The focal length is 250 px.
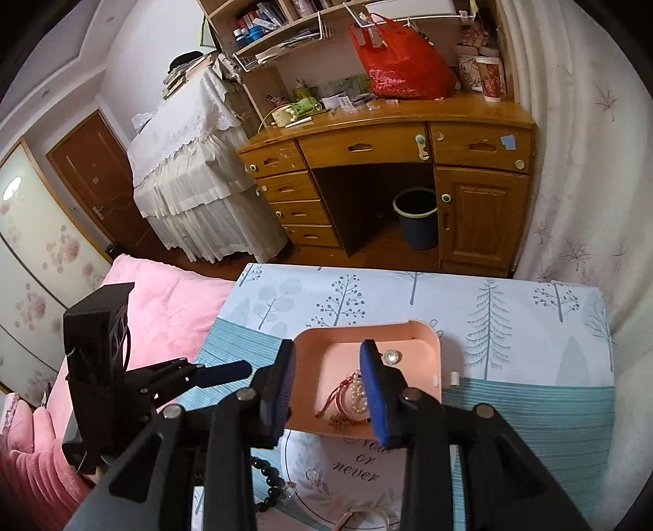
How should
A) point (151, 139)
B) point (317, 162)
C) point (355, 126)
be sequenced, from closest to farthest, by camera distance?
point (355, 126)
point (317, 162)
point (151, 139)

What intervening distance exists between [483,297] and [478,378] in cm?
11.1

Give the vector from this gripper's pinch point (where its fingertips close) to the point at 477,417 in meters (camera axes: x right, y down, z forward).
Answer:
(0.044, 0.005, -0.072)

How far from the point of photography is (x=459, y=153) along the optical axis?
62.2 cm

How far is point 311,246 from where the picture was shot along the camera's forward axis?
1.441 meters

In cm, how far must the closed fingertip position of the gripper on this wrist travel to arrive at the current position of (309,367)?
19.7

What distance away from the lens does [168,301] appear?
0.776m

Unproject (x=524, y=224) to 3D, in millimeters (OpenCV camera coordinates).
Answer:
(715, -205, 684)

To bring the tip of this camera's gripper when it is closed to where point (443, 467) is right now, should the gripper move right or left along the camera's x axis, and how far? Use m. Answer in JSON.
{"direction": "right", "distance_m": 0.026}

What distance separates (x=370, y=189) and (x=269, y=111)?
725 mm

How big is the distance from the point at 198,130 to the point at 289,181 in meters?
0.589

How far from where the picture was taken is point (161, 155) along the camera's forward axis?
1.235m

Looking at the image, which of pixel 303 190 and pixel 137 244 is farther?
pixel 137 244

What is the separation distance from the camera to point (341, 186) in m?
1.153

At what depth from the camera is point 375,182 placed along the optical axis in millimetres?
1346

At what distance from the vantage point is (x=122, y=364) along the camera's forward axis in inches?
5.03

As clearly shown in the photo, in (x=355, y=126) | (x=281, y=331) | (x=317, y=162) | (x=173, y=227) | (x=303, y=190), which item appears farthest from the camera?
(x=173, y=227)

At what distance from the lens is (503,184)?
2.036 feet

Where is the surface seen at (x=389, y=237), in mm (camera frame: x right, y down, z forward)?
(344, -247, 1357)

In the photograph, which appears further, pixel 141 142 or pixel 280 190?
pixel 141 142

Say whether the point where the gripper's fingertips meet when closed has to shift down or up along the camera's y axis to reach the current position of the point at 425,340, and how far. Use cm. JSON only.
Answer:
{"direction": "down", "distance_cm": 3.4}

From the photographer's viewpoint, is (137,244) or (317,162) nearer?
(317,162)

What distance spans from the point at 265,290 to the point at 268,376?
36.5 centimetres

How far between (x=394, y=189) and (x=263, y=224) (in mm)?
770

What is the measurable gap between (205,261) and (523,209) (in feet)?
6.700

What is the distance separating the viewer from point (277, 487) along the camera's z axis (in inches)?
8.76

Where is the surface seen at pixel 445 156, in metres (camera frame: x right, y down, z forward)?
(0.372, -0.395, 0.657)
